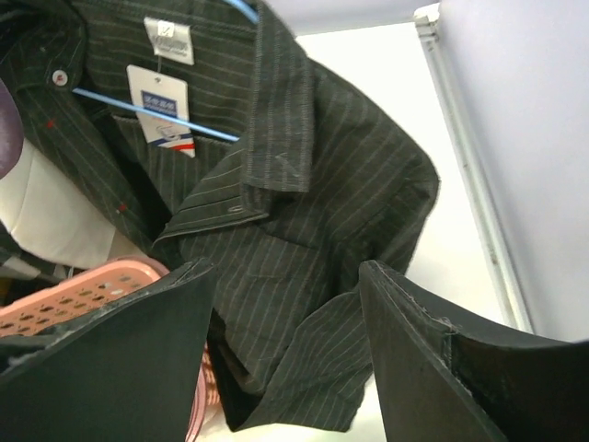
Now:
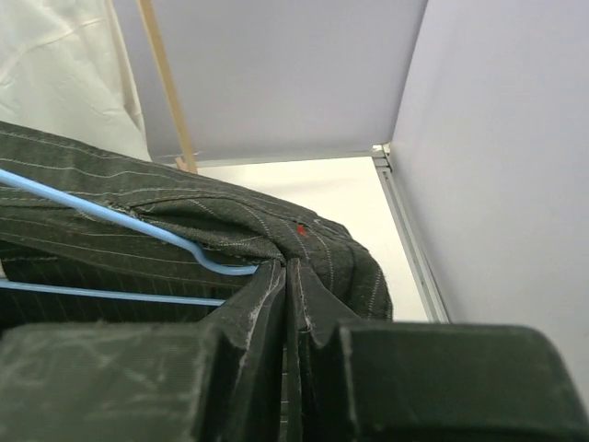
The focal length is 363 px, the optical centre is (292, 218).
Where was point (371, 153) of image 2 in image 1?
[414, 19]
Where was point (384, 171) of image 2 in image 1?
[428, 41]
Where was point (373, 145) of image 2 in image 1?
[416, 10]
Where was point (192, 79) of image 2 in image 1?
out of view
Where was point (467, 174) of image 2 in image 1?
[535, 15]
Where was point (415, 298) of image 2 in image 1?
[456, 182]
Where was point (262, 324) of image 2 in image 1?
on the gripper
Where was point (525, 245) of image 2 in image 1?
out of view
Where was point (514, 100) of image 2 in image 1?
out of view
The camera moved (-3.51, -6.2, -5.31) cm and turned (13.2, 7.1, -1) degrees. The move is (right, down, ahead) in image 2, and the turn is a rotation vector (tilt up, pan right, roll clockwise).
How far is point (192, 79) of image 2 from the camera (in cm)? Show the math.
Match in image 1: out of view, so can't triangulate
Depth by eye: about 69.3 cm
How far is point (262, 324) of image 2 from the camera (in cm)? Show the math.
Match in image 1: it moves with the camera, so can't triangulate
Depth by eye: about 7.8 cm
